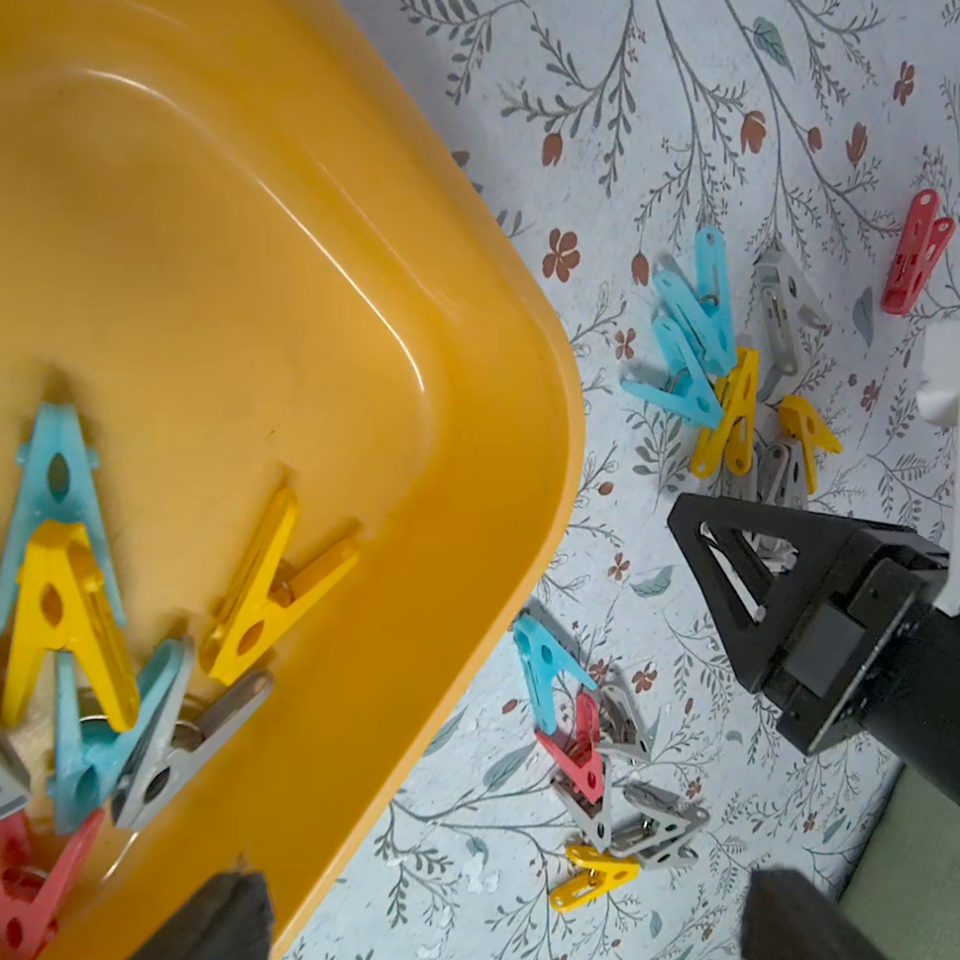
If the image is split into two equal columns numbered 0 and 1 from the left, which holds the yellow peg at column 63, row 612, column 1 or column 0? Return JSON.
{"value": "column 0"}
If the robot shifts sideways to the camera's left, does it go toward or away from the yellow peg at column 63, row 612? Return JSON.
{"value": "toward"}
